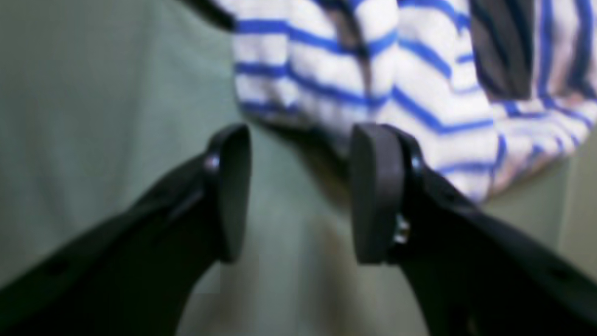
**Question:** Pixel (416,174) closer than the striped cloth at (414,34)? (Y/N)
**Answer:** Y

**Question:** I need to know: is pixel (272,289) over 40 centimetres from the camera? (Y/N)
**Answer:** N

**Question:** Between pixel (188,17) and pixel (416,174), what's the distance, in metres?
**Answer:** 0.147 metres or so.

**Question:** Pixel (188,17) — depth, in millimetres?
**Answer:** It's 173 millimetres away.

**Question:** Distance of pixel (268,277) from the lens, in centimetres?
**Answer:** Its depth is about 16.9 centimetres.

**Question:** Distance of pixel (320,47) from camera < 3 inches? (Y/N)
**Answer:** N

